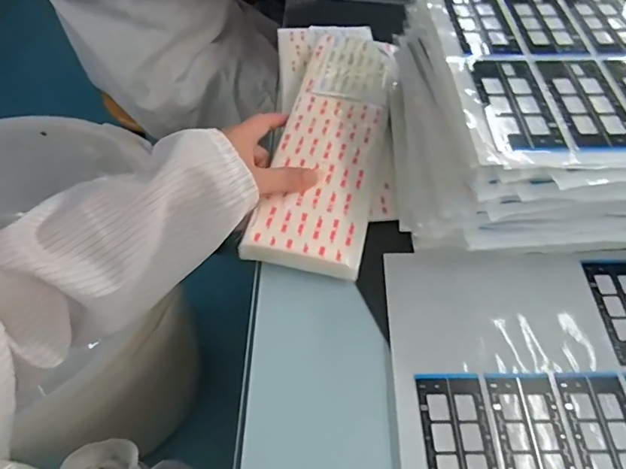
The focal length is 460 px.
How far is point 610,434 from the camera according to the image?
0.312m

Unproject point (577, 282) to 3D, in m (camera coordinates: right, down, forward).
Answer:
(0.216, 0.040, 0.377)

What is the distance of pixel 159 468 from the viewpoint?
0.467 m

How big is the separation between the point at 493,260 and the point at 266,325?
198 millimetres

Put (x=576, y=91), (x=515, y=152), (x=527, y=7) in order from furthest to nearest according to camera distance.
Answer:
(x=527, y=7)
(x=576, y=91)
(x=515, y=152)

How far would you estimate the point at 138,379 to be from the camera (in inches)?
27.90

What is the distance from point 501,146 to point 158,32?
65.2 centimetres

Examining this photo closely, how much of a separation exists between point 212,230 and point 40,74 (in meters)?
1.807

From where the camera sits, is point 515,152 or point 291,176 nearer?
point 515,152

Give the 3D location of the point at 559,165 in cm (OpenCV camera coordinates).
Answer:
(15.0, -4.2, 28.1)

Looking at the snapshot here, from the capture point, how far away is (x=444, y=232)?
349mm

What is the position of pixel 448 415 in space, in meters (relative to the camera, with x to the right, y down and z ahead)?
(0.093, 0.125, 0.318)

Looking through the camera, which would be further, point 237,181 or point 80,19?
point 80,19

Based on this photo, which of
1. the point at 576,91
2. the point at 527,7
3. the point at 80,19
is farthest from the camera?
the point at 80,19

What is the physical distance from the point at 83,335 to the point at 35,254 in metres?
0.082

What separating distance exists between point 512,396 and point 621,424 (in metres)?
0.074

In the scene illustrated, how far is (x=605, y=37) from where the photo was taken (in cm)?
35.3

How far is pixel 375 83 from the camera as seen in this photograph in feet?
1.534

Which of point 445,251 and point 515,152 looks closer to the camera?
point 515,152

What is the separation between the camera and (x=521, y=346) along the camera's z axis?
0.351m

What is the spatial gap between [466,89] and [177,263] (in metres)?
0.250

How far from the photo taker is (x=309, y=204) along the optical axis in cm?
38.4

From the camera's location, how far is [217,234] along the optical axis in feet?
1.180
